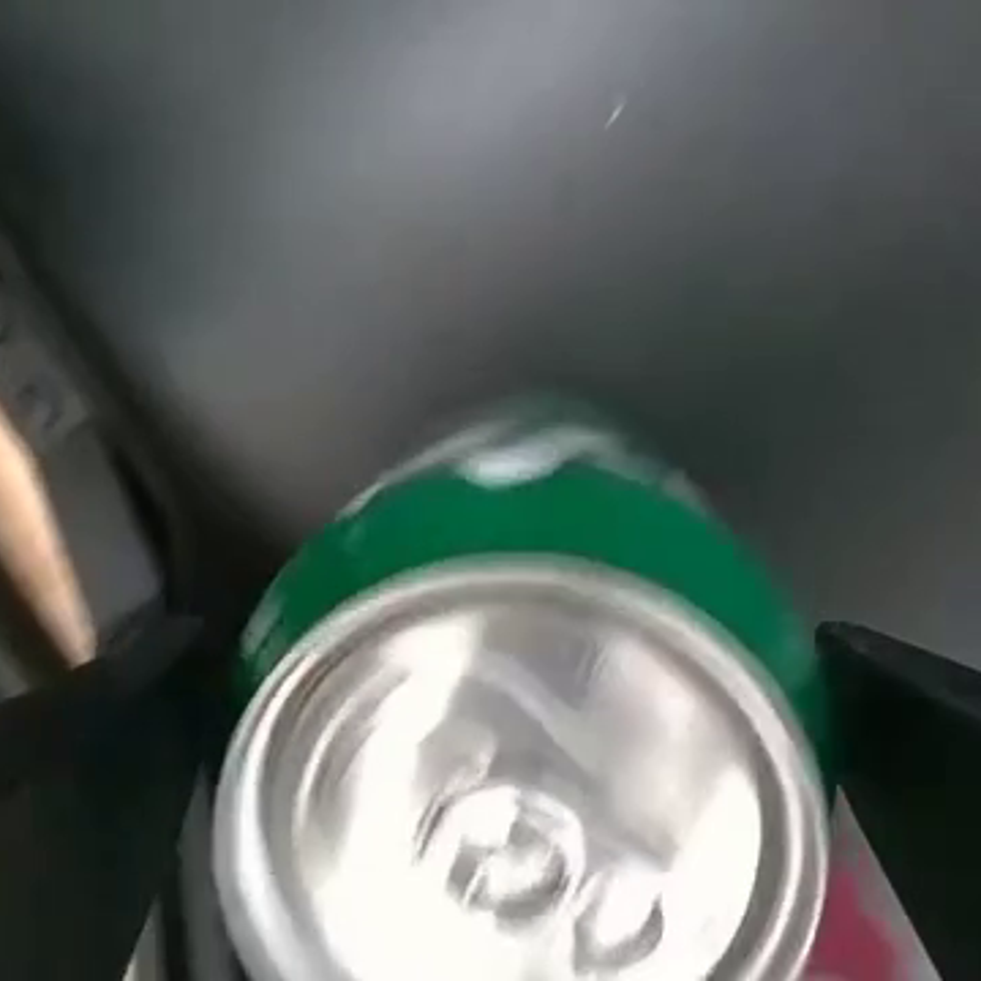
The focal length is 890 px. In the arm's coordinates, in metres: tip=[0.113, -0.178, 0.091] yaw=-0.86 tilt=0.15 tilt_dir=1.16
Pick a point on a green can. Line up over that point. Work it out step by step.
Green can: pixel (521, 737)
Going straight down, the gripper lands at: (512, 652)
Error right in the picture ≈ 0.001 m
Error up in the picture ≈ 0.003 m
Picture right, in the arm's axes = (cos(yaw), sin(yaw)) = (cos(-0.86), sin(-0.86)) = (0.652, -0.758)
Picture up, in the arm's axes = (-sin(yaw), cos(yaw)) = (0.758, 0.652)
Move = error right × picture right + error up × picture up = 0.001 × (0.652, -0.758) + 0.003 × (0.758, 0.652) = (0.003, 0.001) m
New position = tip + move = (0.113, -0.178) + (0.003, 0.001) = (0.116, -0.177) m
Length of the move = √(0.003² + 0.001²) = 0.003 m
Lined up to begin with (within 0.02 m)? 0.003 < 0.02, so yes
